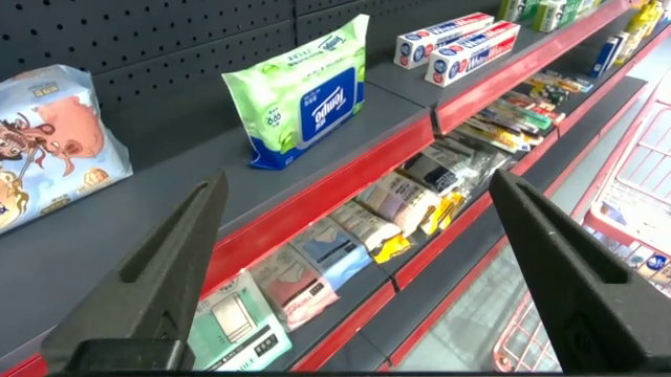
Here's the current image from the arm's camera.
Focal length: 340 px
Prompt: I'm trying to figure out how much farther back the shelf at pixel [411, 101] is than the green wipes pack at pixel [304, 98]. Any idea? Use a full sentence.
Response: From the viewpoint, the shelf at pixel [411, 101] is farther than the green wipes pack at pixel [304, 98] by approximately 13.7 cm.

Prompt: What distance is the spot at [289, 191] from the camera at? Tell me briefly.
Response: The depth of the spot at [289, 191] is 35.3 cm.

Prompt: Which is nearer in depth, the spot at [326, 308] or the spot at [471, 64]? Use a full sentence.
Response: For the spot at [326, 308] versus the spot at [471, 64], closer to the camera is the spot at [471, 64].

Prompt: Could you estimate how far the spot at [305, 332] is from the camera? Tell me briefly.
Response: The spot at [305, 332] sits 67.8 cm from the camera.

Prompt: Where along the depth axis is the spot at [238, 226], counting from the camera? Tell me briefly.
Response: The depth of the spot at [238, 226] is 32.5 cm.

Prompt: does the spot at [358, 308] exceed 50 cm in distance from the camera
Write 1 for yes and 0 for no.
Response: 1

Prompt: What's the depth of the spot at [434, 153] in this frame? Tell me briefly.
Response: The depth of the spot at [434, 153] is 91.7 cm.

